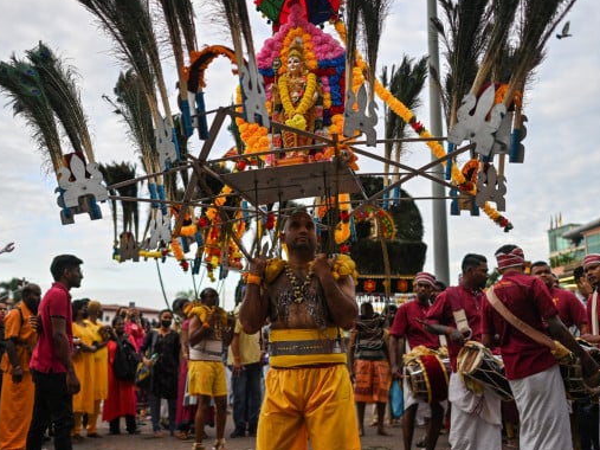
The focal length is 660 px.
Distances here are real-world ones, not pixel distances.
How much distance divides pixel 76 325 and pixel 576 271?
740cm

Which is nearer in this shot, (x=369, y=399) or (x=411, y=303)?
(x=411, y=303)

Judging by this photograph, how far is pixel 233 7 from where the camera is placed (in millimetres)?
4191

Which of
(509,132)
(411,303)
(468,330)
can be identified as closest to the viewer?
(509,132)

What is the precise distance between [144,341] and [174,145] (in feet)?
27.6

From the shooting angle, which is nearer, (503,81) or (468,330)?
(503,81)

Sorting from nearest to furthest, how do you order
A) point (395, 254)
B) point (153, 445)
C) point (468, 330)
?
point (468, 330)
point (153, 445)
point (395, 254)

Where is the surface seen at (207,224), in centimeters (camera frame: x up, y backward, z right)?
(1, -679, -95)

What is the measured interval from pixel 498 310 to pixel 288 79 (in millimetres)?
4202

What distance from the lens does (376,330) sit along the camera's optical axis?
34.8ft

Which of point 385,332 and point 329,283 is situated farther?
point 385,332

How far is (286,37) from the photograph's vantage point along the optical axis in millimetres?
8383

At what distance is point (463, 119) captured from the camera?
154 inches

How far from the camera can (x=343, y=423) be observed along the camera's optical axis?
3.98 meters

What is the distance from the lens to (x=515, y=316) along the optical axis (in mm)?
5133

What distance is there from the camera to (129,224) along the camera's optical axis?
9528 mm

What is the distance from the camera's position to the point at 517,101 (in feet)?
14.6

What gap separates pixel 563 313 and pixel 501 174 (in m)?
2.50

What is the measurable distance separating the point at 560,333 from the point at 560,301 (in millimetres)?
1828

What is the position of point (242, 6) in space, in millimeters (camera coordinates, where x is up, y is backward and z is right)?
(1394, -4198, -370)

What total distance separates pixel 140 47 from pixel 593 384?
4319 millimetres

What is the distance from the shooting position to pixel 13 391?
8493mm

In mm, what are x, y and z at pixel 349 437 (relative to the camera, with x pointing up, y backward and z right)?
(-1288, -3973, 301)
